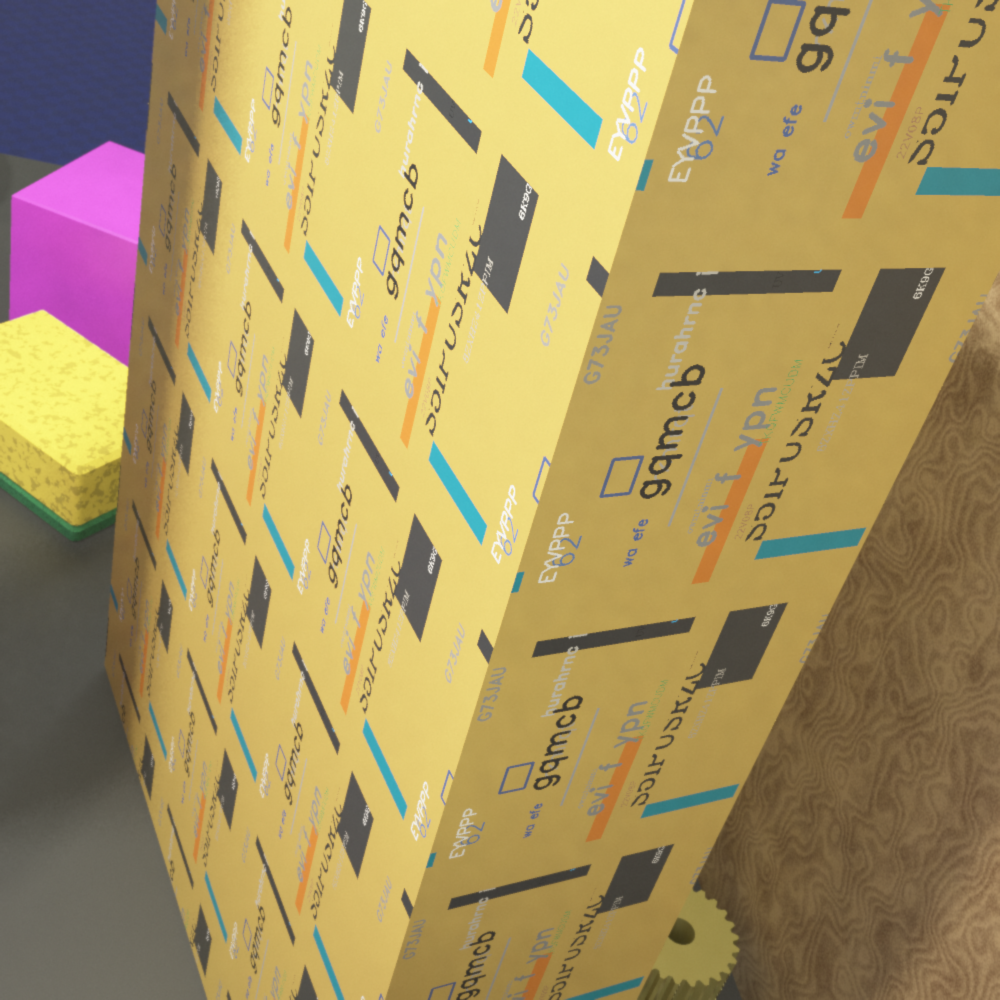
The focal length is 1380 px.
### Which is further into the scene, the sponge @ <60, 424> or the point at <319, 276>?
sponge @ <60, 424>

### Which is further into the scene, the point at <84, 461> or the point at <651, 570>?
point at <84, 461>

### Which is further into the scene, the point at <399, 680> or the point at <136, 377>?
point at <136, 377>

### Which is further into the scene, the point at <245, 935> or the point at <456, 819>?
point at <245, 935>

### Please estimate how far the sponge @ <60, 424> lies from the point at <651, 570>. In m, please. Digits only.
0.327

